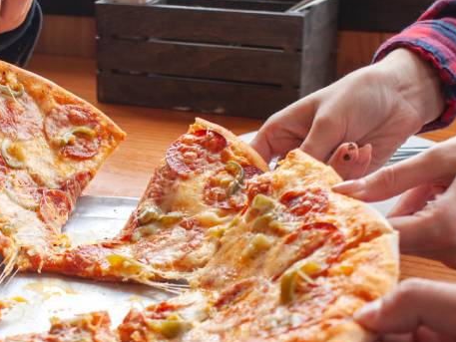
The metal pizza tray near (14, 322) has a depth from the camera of 92.2 centimeters.
